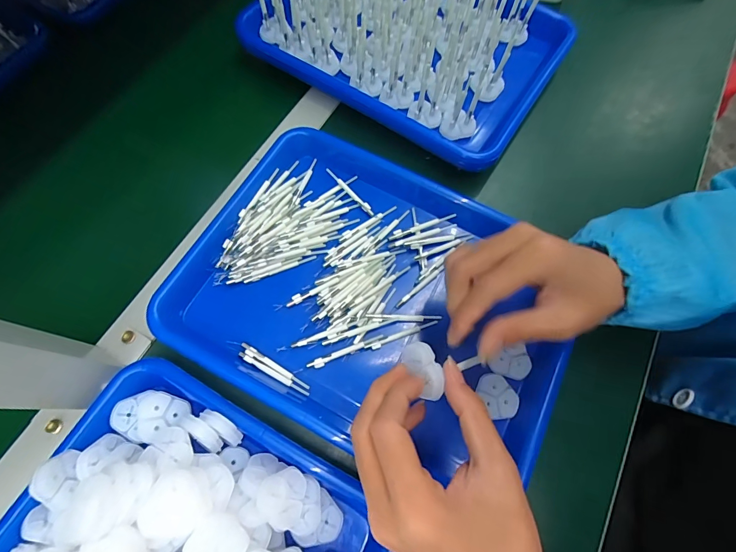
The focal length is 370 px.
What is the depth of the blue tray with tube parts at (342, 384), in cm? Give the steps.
Edge pixels: (152, 295), (532, 472)
Real size ≈ 38.0 cm
Apparent size = √((532 - 152)² + (472 - 295)²) = 419 px
Depth = focal length · real size / apparent size = 370 · 38.0 / 419 = 33.6 cm
